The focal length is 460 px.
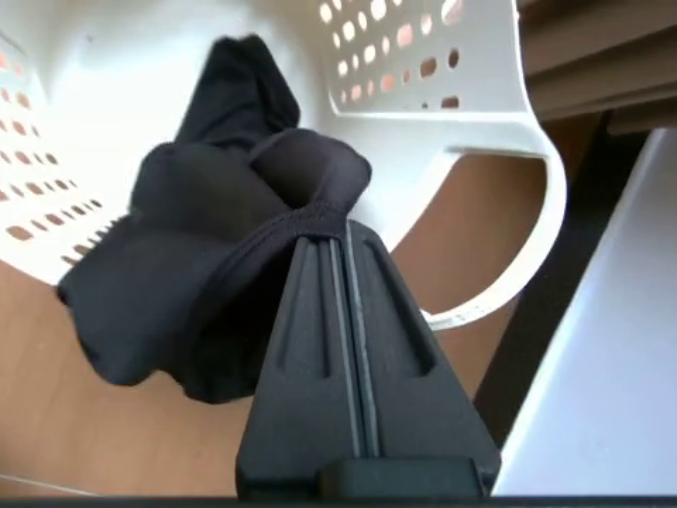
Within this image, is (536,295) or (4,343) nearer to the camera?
(4,343)

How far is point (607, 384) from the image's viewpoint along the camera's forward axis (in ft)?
1.889

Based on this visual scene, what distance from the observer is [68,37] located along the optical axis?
0.481 metres

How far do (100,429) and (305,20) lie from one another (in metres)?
0.542

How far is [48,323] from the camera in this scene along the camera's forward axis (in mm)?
503

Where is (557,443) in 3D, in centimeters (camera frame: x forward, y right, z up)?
(59.1, 27.4, -23.8)

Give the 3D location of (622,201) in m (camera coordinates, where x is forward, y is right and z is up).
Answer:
(0.680, 0.405, 0.076)

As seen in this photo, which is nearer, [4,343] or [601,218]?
[4,343]

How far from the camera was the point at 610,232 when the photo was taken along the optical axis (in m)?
0.675

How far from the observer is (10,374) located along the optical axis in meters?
0.492

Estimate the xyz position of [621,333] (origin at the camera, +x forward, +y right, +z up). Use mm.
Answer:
(595, 353, -100)

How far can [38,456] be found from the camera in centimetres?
50.6

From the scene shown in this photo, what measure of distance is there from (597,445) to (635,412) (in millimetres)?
57

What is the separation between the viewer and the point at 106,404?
0.528 m

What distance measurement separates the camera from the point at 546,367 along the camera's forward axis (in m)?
0.654

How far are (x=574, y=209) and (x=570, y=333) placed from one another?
0.639 ft

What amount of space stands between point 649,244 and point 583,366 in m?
0.180

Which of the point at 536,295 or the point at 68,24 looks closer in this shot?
the point at 68,24

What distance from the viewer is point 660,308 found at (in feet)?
1.865

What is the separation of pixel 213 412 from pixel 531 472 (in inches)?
16.31
